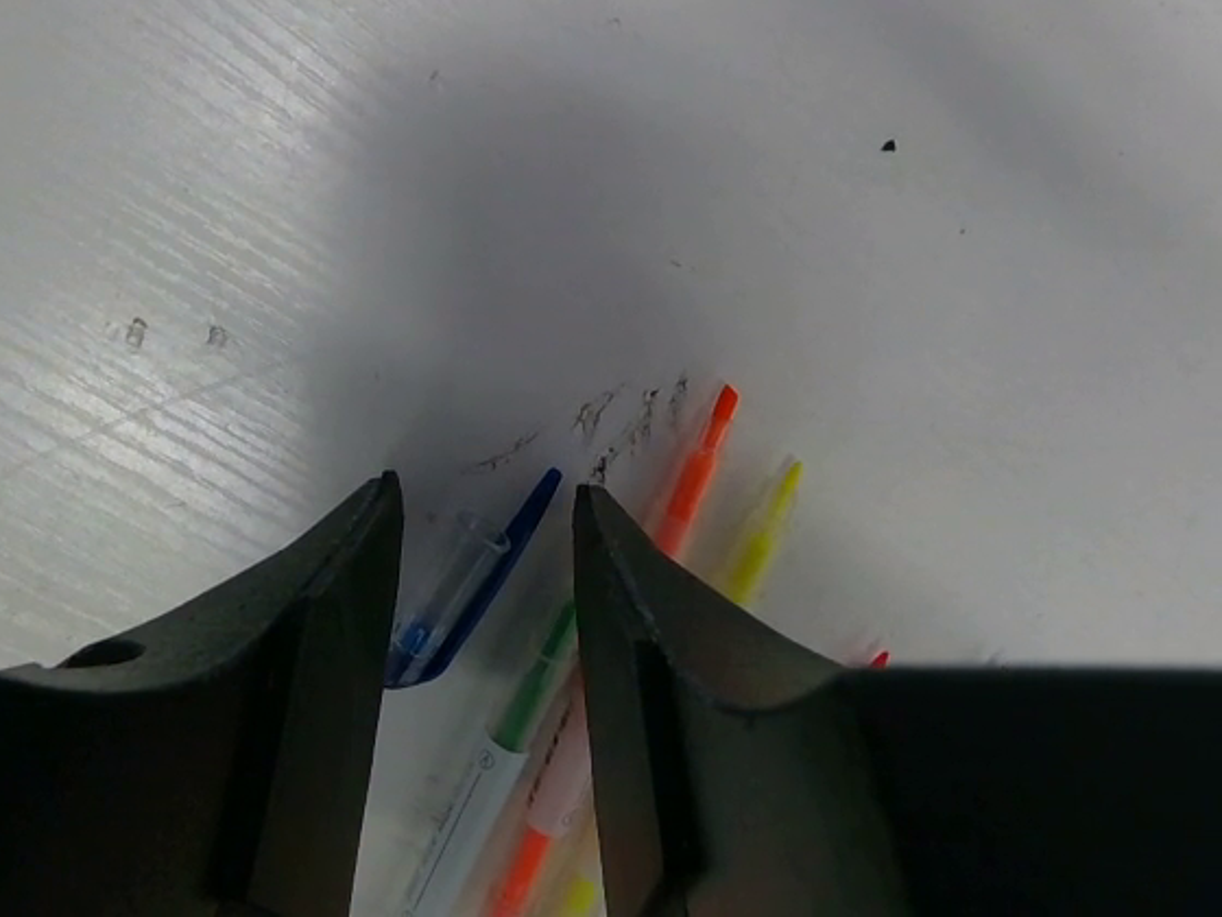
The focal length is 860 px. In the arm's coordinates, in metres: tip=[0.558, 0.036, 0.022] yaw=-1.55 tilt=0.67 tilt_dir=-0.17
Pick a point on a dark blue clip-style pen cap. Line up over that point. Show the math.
Dark blue clip-style pen cap: pixel (526, 522)
Spot straight below the gripper: (484, 492)
Offset right in the picture ≈ 0.007 m
Offset up in the picture ≈ -0.005 m
Picture right, in the arm's axes = (cos(yaw), sin(yaw)) = (cos(-1.55), sin(-1.55)) = (0.021, -1.000)
Picture up, in the arm's axes = (-sin(yaw), cos(yaw)) = (1.000, 0.021)
Move = offset right × picture right + offset up × picture up = 0.007 × (0.021, -1.000) + (-0.005) × (1.000, 0.021) = (-0.005, -0.007) m
New position = tip + move = (0.558, 0.036) + (-0.005, -0.007) = (0.553, 0.029) m
Distance to move = √((-0.005)² + (-0.007)²) = 0.009 m
Lined up already (within 0.02 m)? 0.009 < 0.02, so yes
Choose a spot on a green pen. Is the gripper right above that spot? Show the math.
Green pen: pixel (502, 754)
Spot straight below the gripper: (484, 492)
Offset right in the picture ≈ 0.003 m
Offset up in the picture ≈ -0.053 m
Picture right, in the arm's axes = (cos(yaw), sin(yaw)) = (cos(-1.55), sin(-1.55)) = (0.021, -1.000)
Picture up, in the arm's axes = (-sin(yaw), cos(yaw)) = (1.000, 0.021)
Move = offset right × picture right + offset up × picture up = 0.003 × (0.021, -1.000) + (-0.053) × (1.000, 0.021) = (-0.053, -0.004) m
New position = tip + move = (0.558, 0.036) + (-0.053, -0.004) = (0.505, 0.032) m
Distance to move = √((-0.053)² + (-0.004)²) = 0.053 m
Lined up (within 0.02 m)? 0.053 ≥ 0.02, so no
